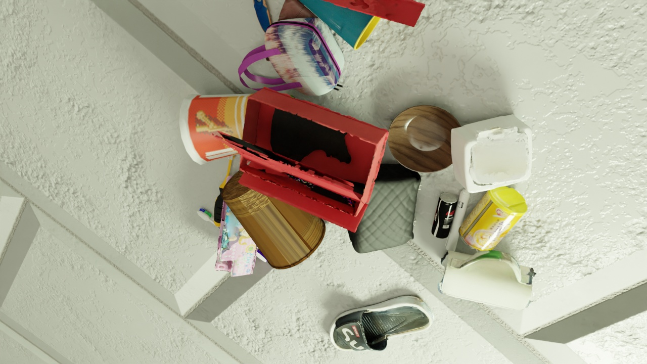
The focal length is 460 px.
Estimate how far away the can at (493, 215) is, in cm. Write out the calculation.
Edge pixels: (516, 190), (468, 245)
Real size ≈ 12.1 cm
Apparent size = √((516 − 468)² + (245 − 190)²) = 73 px
Distance from the camera = focal length × real size ÷ apparent size = 460 × 12.1 ÷ 73 = 76.2 cm
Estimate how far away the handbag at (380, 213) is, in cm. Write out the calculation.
Edge pixels: (400, 164), (358, 253)
Real size ≈ 17.4 cm
Apparent size = √((400 − 358)² + (253 − 164)²) = 98 px
Distance from the camera = focal length × real size ÷ apparent size = 460 × 17.4 ÷ 98 = 81.7 cm
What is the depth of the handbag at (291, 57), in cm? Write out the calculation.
Edge pixels: (241, 62), (344, 62)
Real size ≈ 16.4 cm
Apparent size = 344 − 241 = 103 px
Distance from the camera = focal length × real size ÷ apparent size = 460 × 16.4 ÷ 103 = 73.2 cm
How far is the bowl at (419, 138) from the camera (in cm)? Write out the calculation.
Edge pixels: (389, 126), (459, 126)
Real size ≈ 11.3 cm
Apparent size = 459 − 389 = 70 px
Distance from the camera = focal length × real size ÷ apparent size = 460 × 11.3 ÷ 70 = 74.3 cm
